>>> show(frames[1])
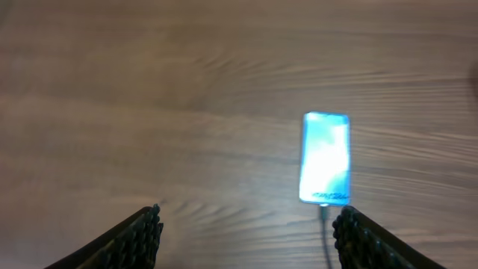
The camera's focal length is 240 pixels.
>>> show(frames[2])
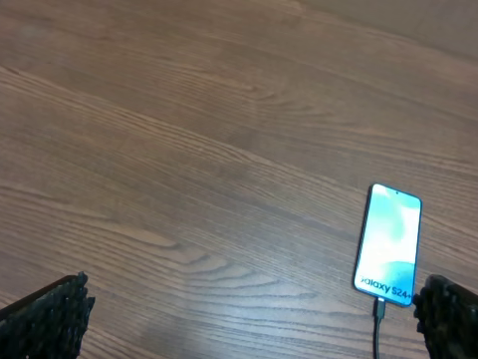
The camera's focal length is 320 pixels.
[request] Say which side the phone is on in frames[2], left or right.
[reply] right
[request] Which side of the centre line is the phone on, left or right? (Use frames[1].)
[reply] right
